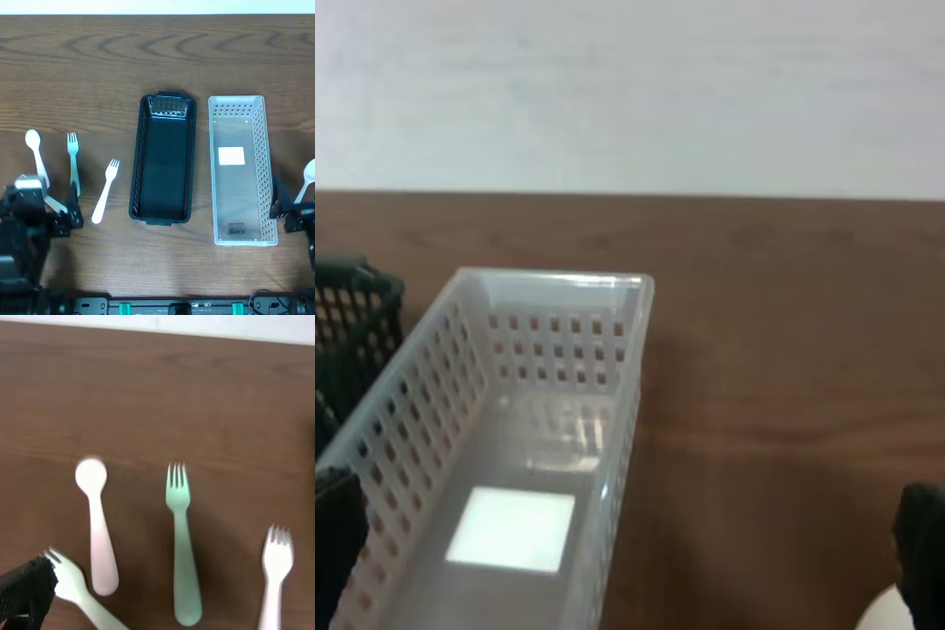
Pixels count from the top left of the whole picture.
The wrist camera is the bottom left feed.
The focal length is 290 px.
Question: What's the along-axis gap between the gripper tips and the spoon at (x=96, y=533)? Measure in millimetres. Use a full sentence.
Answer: Depth-wise, along the approach, the spoon at (x=96, y=533) lies in front of the fingers by 149 millimetres.

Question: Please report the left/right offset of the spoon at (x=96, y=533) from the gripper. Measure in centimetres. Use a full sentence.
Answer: The horizontal offset in the image from the tool tip to the spoon at (x=96, y=533) is 8.4 centimetres left.

